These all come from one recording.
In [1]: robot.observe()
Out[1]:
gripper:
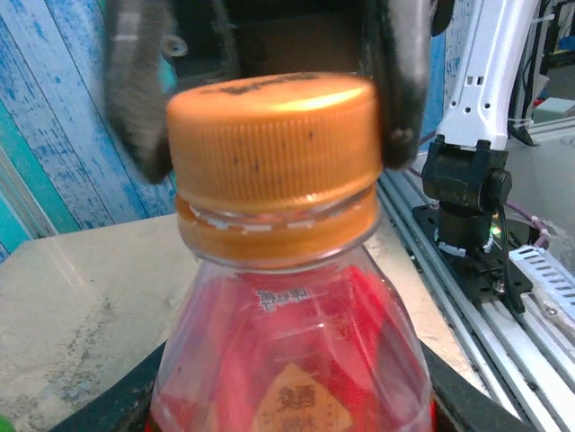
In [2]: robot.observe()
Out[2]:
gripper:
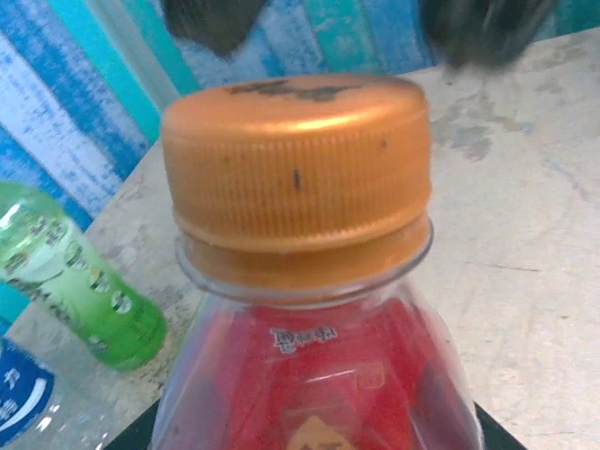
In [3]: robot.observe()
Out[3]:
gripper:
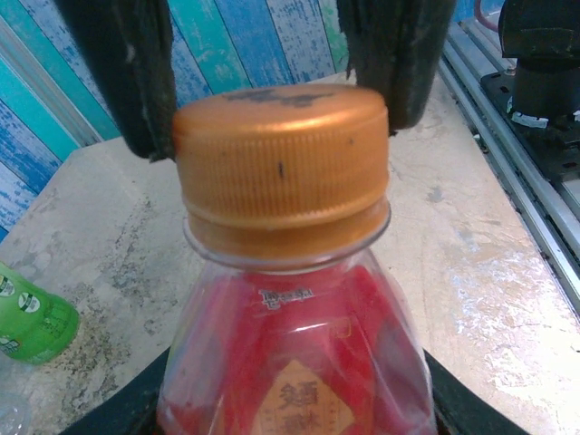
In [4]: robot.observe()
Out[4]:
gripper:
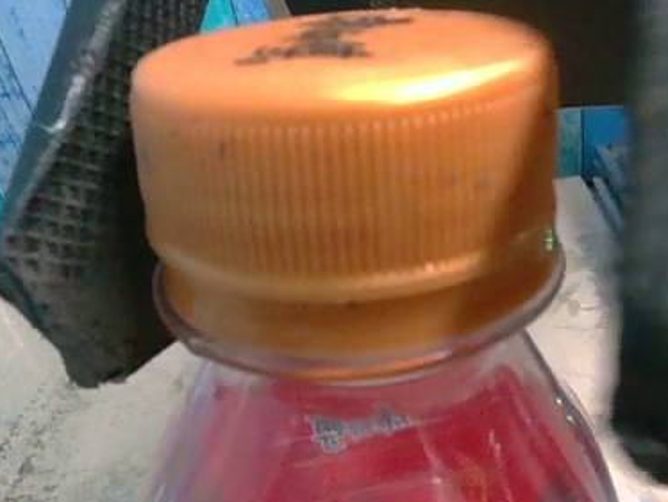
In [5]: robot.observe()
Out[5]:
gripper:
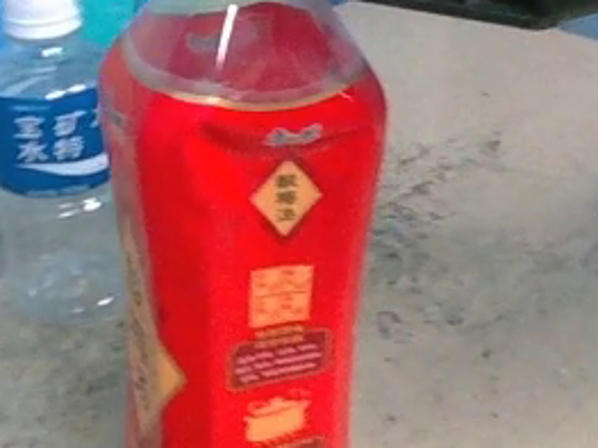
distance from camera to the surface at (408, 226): 20 in
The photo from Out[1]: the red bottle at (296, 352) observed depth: 2 in
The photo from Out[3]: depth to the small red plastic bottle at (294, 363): 2 in
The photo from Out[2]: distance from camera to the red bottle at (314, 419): 2 in
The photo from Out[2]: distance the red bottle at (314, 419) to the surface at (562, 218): 14 in
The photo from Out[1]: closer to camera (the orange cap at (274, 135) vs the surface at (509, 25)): The orange cap at (274, 135)
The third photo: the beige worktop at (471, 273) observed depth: 11 in
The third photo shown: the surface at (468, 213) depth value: 13 in
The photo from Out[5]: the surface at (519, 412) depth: 15 in
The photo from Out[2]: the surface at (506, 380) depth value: 10 in
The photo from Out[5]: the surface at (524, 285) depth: 18 in
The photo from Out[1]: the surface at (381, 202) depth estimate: 23 in
